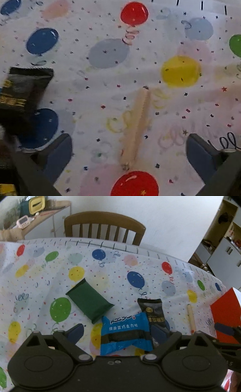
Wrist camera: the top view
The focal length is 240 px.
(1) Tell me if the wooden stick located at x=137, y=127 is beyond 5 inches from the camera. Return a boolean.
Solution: true
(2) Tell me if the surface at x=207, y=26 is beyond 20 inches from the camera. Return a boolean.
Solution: false
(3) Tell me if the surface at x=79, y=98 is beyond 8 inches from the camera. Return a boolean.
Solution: true
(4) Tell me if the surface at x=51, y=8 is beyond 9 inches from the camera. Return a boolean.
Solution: true
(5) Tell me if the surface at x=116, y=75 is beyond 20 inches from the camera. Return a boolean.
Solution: false
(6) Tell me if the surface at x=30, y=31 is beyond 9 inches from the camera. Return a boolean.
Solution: true
